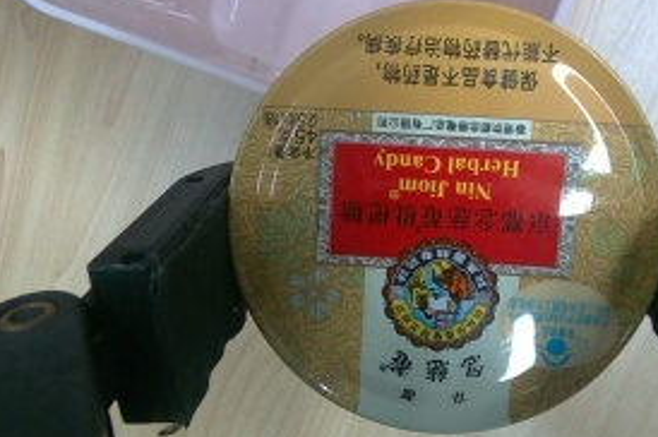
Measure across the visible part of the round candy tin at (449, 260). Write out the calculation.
Real span ≈ 6.8 cm
Edges: (449, 1), (449, 430)
Span in the image = 430 - 1 = 429 px
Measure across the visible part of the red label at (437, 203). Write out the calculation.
Real span ≈ 3.5 cm
Edges: (331, 198), (559, 210)
Span in the image = √((559 - 331)² + (210 - 198)²) = 228 px
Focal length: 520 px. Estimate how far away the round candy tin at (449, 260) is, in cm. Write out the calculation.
Distance = focal length · real span / span in the image = 520 · 6.8 / 429 = 8.2 cm
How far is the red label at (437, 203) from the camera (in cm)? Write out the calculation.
Distance = focal length · real span / span in the image = 520 · 3.5 / 228 = 8.0 cm
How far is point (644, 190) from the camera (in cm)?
8.1
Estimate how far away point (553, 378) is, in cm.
8.4
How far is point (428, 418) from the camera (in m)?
0.085
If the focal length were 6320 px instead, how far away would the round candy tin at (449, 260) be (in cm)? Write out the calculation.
Distance = focal length · real span / span in the image = 6320 · 6.8 / 429 = 100.2 cm
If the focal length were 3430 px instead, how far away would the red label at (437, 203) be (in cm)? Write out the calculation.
Distance = focal length · real span / span in the image = 3430 · 3.5 / 228 = 52.7 cm
